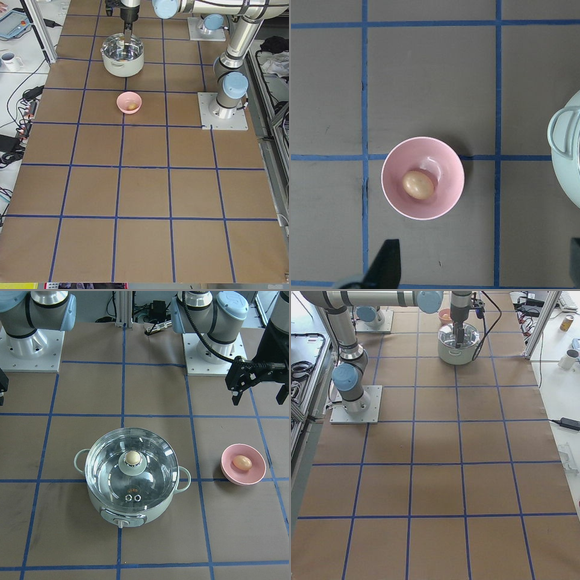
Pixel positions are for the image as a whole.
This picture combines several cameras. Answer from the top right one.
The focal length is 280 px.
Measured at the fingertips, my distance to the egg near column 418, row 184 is 31.9 cm.
